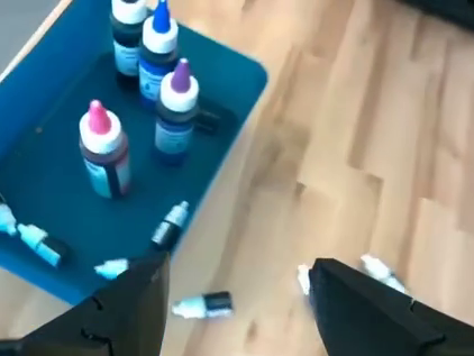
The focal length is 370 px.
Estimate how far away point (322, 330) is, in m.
0.097
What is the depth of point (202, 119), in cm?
36.1
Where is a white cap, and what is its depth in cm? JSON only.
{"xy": [160, 43], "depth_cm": 28.8}
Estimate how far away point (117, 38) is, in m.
0.316
